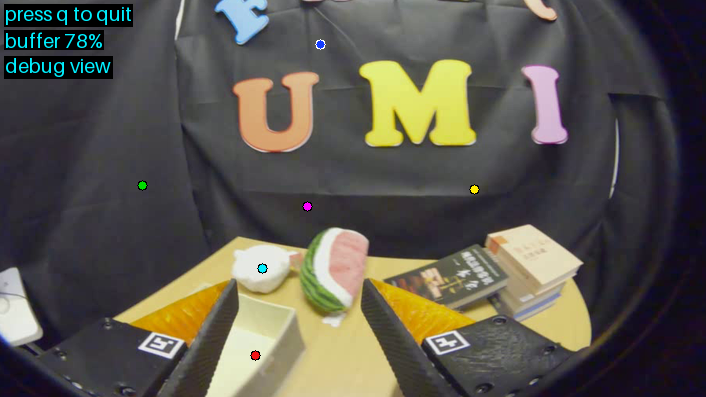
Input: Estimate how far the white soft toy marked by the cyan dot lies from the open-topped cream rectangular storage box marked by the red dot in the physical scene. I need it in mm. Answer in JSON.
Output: {"answer_mm": 252}
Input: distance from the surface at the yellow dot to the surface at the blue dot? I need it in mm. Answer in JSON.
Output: {"answer_mm": 757}
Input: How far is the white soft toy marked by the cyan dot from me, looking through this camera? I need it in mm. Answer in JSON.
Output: {"answer_mm": 559}
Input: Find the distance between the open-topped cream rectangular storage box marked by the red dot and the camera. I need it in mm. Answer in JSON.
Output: {"answer_mm": 372}
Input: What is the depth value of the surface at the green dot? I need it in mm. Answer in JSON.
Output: {"answer_mm": 705}
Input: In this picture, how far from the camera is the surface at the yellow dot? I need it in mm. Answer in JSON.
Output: {"answer_mm": 765}
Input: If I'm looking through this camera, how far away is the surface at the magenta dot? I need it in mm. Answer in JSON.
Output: {"answer_mm": 870}
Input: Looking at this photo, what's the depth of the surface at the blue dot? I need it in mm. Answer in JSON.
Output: {"answer_mm": 703}
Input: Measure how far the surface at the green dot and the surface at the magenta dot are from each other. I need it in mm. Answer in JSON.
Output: {"answer_mm": 641}
